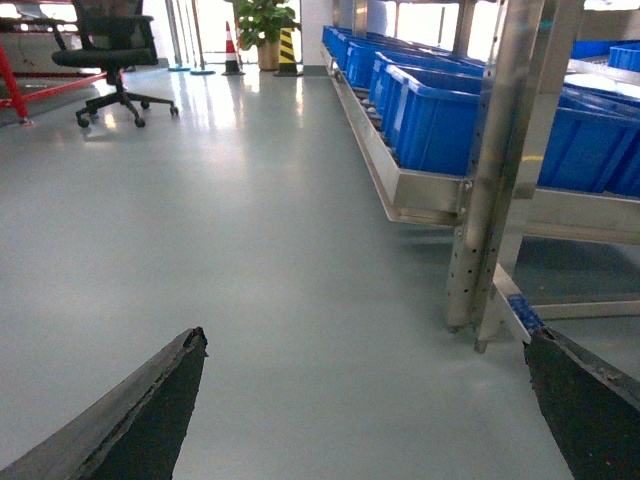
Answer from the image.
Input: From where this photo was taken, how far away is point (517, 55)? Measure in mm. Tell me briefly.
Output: The depth is 615mm.
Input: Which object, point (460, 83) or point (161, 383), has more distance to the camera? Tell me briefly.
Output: That would be point (460, 83).
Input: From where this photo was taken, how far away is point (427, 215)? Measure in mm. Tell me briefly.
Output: It's about 836mm away.
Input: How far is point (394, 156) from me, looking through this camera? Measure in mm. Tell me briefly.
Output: Maybe 885mm.
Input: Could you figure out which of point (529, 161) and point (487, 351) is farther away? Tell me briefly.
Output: Farther: point (487, 351)
